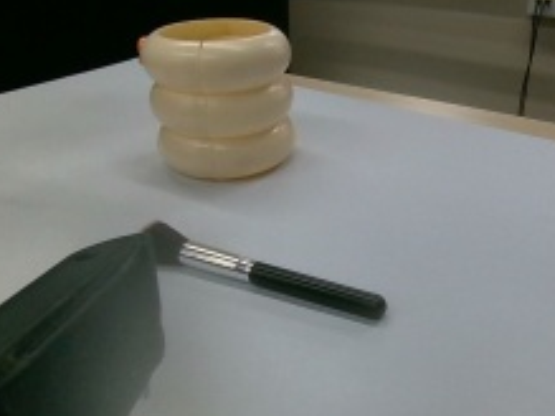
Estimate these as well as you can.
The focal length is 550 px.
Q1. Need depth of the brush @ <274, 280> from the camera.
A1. The brush @ <274, 280> has a depth from the camera of 288mm.

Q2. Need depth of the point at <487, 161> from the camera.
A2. The point at <487, 161> has a depth from the camera of 410mm.

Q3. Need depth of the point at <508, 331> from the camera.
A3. The point at <508, 331> has a depth from the camera of 246mm.

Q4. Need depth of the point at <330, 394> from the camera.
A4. The point at <330, 394> has a depth from the camera of 227mm.

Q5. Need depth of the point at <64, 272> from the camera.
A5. The point at <64, 272> has a depth from the camera of 76mm.

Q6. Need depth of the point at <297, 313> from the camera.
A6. The point at <297, 313> has a depth from the camera of 277mm.

